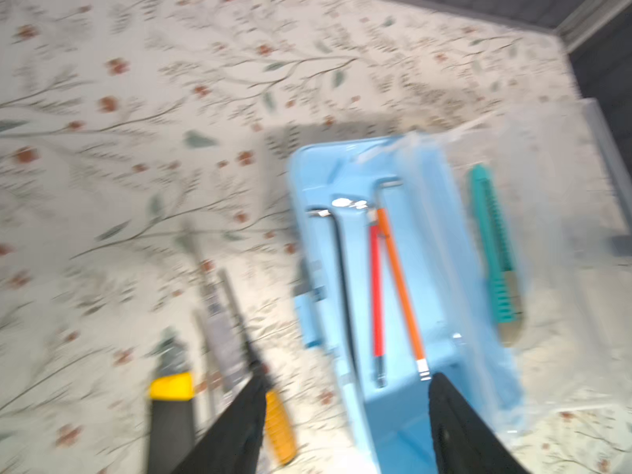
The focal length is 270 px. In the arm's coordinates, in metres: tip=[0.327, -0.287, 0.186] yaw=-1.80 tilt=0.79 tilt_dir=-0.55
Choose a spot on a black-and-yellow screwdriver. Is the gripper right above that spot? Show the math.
Black-and-yellow screwdriver: pixel (279, 430)
Where the gripper would land: (288, 346)
Error right in the picture ≈ -0.007 m
Error up in the picture ≈ -0.059 m
Picture right, in the arm's axes = (cos(yaw), sin(yaw)) = (cos(-1.80), sin(-1.80)) = (-0.227, -0.974)
Picture up, in the arm's axes = (-sin(yaw), cos(yaw)) = (0.974, -0.227)
Move = error right × picture right + error up × picture up = -0.007 × (-0.227, -0.974) + (-0.059) × (0.974, -0.227) = (-0.056, 0.020) m
New position = tip + move = (0.327, -0.287) + (-0.056, 0.020) = (0.271, -0.267) m
Distance to move = √((-0.056)² + 0.020²) = 0.059 m
Lined up (within 0.02 m)? 0.059 ≥ 0.02, so no
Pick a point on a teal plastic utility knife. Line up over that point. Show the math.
Teal plastic utility knife: pixel (497, 249)
Where the gripper would land: (288, 346)
Error right in the picture ≈ 0.173 m
Error up in the picture ≈ 0.079 m
Picture right, in the arm's axes = (cos(yaw), sin(yaw)) = (cos(-1.80), sin(-1.80)) = (-0.227, -0.974)
Picture up, in the arm's axes = (-sin(yaw), cos(yaw)) = (0.974, -0.227)
Move = error right × picture right + error up × picture up = 0.173 × (-0.227, -0.974) + 0.079 × (0.974, -0.227) = (0.038, -0.186) m
New position = tip + move = (0.327, -0.287) + (0.038, -0.186) = (0.365, -0.473) m
Distance to move = √(0.038² + (-0.186)²) = 0.190 m
Lined up before the move (within 0.02 m)? 0.190 ≥ 0.02, so no
